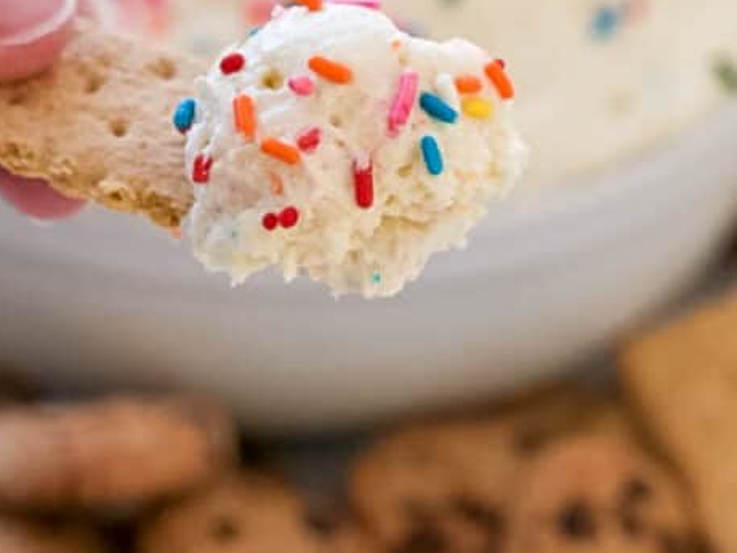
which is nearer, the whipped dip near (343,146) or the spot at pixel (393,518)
the whipped dip near (343,146)

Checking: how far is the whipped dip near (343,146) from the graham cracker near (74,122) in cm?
3.2 cm

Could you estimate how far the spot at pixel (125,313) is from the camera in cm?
42.8 cm

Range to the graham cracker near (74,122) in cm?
30.6 cm

